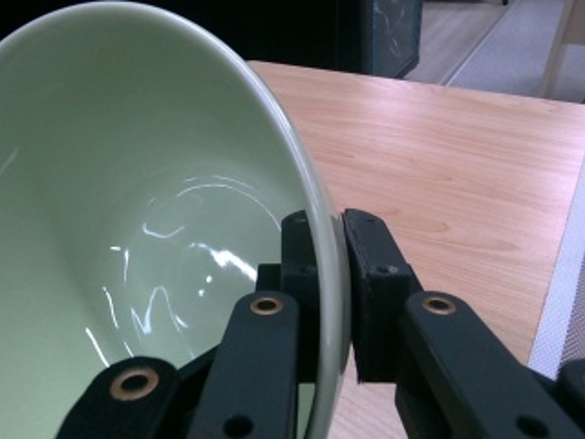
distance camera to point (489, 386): 5.2 centimeters
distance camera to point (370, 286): 7.3 centimeters
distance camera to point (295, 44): 140.6 centimeters
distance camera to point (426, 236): 30.7 centimeters
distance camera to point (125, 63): 12.4 centimeters
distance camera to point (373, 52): 154.2 centimeters
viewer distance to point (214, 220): 16.5 centimeters
